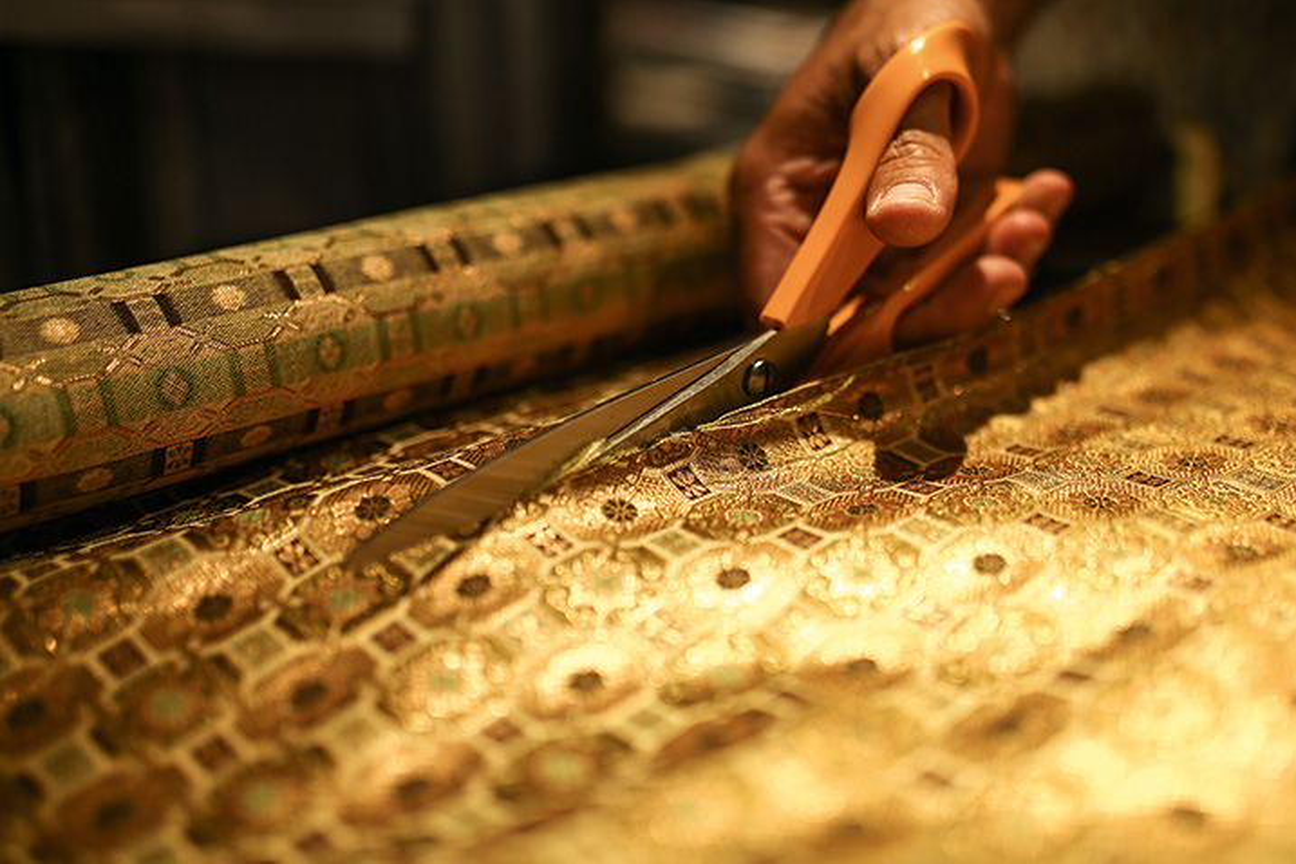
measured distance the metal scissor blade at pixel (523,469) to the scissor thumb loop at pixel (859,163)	121 mm
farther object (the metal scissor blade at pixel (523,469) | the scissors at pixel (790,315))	The scissors
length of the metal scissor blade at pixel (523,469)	95 mm
